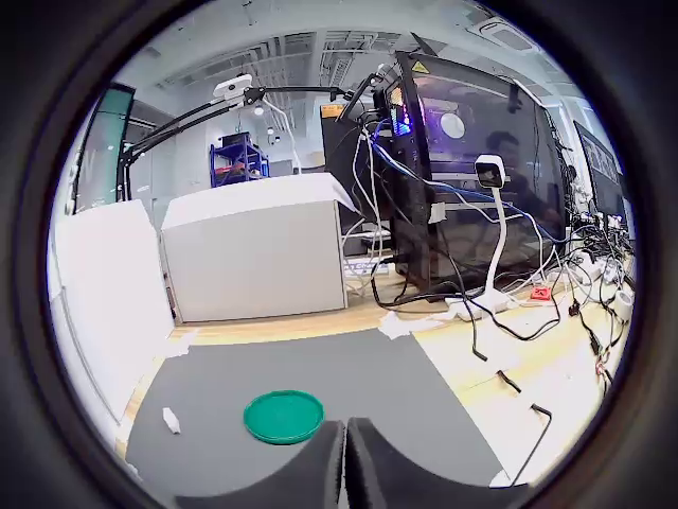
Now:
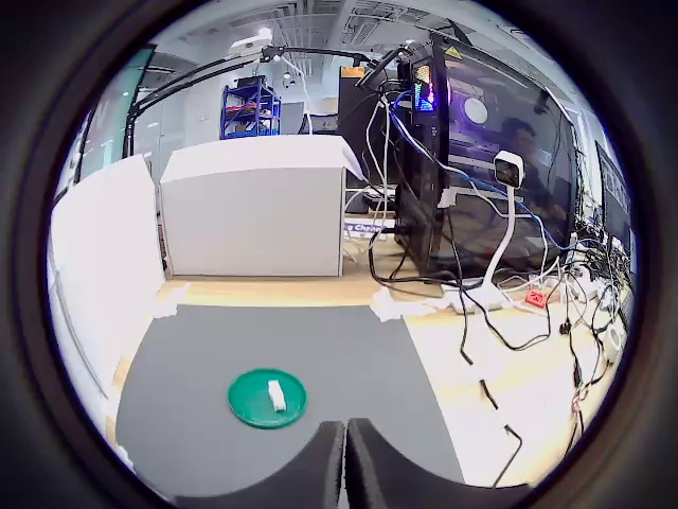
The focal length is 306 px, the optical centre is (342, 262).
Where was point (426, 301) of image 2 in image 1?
[432, 316]
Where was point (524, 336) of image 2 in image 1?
[535, 326]
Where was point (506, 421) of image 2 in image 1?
[532, 401]
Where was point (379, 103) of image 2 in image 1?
[361, 136]
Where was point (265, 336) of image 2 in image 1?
[278, 365]
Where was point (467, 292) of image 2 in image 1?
[472, 299]
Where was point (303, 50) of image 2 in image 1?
[282, 89]
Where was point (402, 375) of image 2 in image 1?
[417, 381]
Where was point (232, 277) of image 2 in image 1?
[241, 320]
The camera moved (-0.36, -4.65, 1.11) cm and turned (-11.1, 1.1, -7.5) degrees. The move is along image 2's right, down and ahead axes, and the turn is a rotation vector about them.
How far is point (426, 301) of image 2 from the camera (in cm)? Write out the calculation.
Same point in image 1: (432, 316)
Lens distortion: too large to triangulate
Estimated depth ≈ 45.6 cm
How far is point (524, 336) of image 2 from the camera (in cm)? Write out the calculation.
Same point in image 1: (535, 326)
Lens distortion: too large to triangulate
Estimated depth ≈ 35.3 cm
